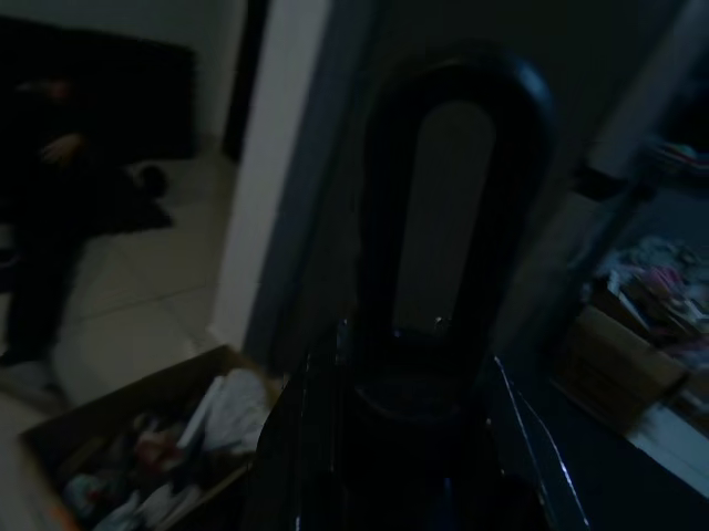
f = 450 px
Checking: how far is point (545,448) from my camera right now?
6.9 cm
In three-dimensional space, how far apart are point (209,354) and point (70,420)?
29.6 cm
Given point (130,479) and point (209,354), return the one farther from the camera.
point (209,354)
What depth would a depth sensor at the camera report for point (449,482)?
7.7 cm
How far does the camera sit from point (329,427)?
6.8 cm
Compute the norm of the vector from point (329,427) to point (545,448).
3.3 cm
